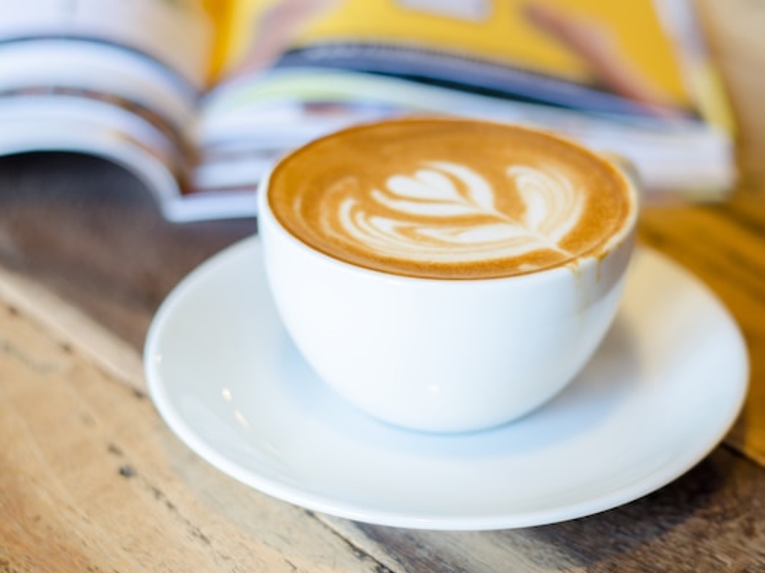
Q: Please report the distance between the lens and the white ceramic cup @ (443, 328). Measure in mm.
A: about 357 millimeters
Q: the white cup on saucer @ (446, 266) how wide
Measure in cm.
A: about 9.1 centimeters
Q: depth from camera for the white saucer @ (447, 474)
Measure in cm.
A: about 37.1 centimeters
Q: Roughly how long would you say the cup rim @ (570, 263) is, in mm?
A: about 99 millimeters
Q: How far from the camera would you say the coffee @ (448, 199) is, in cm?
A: about 39.8 centimeters
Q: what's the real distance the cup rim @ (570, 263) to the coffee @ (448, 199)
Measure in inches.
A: about 1.9 inches
